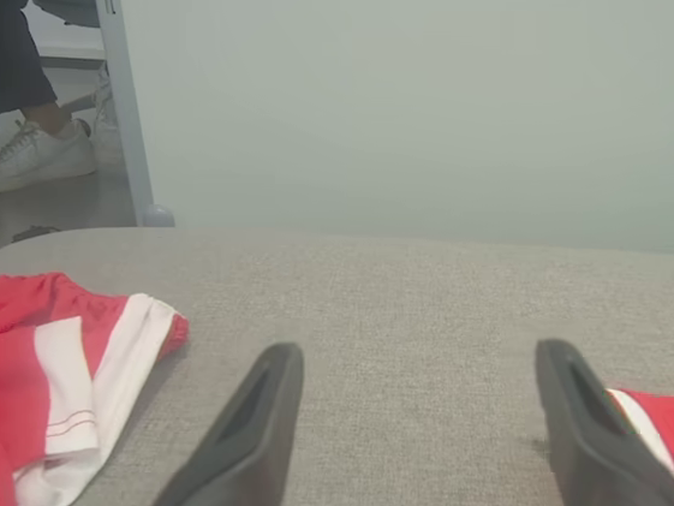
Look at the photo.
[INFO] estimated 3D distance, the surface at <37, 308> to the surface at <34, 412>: 70 mm.
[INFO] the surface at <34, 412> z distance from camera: 246 mm.
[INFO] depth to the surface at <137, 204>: 833 mm.
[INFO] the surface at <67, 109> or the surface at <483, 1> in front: The surface at <483, 1>.
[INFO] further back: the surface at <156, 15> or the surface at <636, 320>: The surface at <156, 15>.
